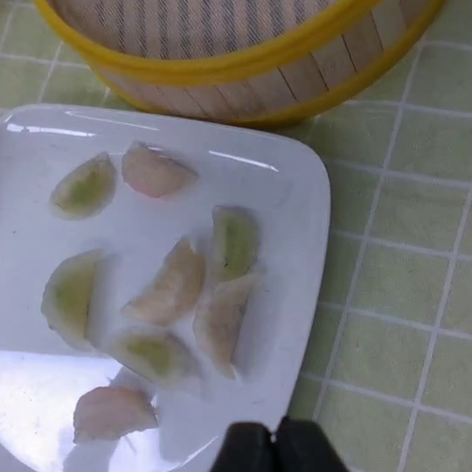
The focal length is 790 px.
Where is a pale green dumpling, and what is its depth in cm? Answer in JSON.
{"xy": [79, 197], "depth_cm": 47.4}
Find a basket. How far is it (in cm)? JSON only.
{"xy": [235, 35], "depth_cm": 45.7}
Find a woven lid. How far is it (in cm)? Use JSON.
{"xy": [165, 2], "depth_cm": 48.0}
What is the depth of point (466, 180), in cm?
41.6
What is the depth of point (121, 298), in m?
0.453
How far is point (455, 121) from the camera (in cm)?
42.7
